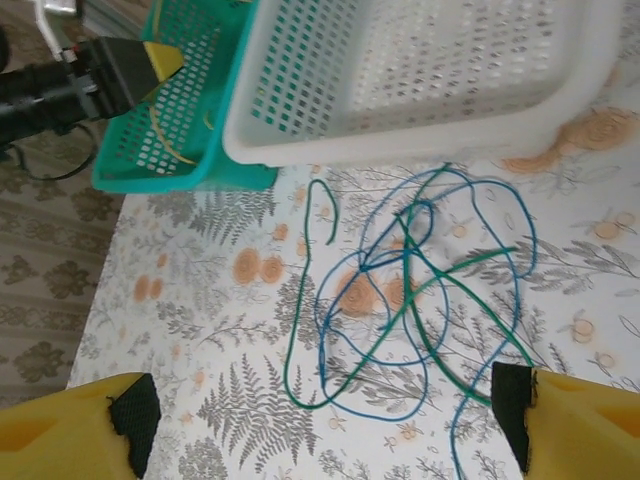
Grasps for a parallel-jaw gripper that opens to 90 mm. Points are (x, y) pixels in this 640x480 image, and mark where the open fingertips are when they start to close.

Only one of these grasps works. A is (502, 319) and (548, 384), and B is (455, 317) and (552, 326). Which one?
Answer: B

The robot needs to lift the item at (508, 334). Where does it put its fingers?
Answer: [[490, 342], [524, 317]]

